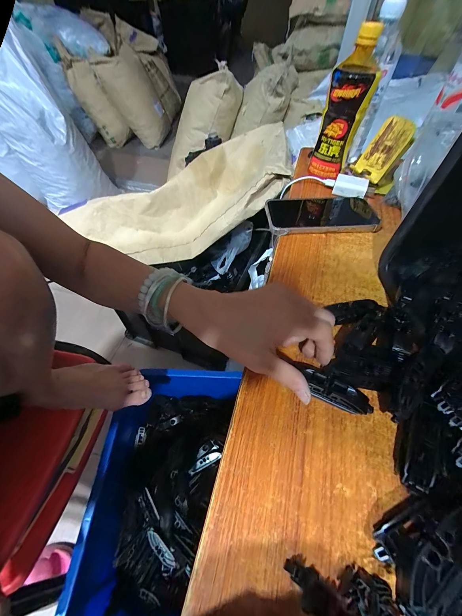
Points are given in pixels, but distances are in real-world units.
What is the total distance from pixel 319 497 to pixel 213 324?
152 millimetres

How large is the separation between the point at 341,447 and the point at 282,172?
1.946ft

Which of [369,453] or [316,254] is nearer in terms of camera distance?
[369,453]

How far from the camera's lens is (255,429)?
21.2cm

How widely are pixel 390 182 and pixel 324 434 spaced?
46.9 centimetres

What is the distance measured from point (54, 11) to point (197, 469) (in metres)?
2.756

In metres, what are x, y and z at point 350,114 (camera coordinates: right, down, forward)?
(0.178, -0.287, 0.363)

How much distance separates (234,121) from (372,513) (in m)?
1.534

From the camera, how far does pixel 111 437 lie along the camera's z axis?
48.6 centimetres

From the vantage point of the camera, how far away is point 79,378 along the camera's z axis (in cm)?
39.3

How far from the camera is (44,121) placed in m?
1.063

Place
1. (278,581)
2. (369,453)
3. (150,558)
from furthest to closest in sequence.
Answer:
(150,558) > (369,453) > (278,581)

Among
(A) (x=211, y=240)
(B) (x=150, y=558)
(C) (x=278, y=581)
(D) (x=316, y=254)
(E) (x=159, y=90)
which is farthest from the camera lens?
(E) (x=159, y=90)

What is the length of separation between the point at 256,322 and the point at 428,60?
5.072 ft

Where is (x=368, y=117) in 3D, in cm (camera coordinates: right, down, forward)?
(24.2, -33.6, 43.1)

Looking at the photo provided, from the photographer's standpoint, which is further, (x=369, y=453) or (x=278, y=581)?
(x=369, y=453)

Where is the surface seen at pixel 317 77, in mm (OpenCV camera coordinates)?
(474, -1269, 1347)

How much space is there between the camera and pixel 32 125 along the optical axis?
3.457ft

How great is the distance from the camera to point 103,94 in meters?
1.735

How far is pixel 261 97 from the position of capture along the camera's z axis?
1.104 meters

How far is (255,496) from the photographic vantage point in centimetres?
18.4

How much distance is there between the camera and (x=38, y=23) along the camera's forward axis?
1.583 meters

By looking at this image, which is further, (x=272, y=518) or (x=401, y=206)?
(x=401, y=206)
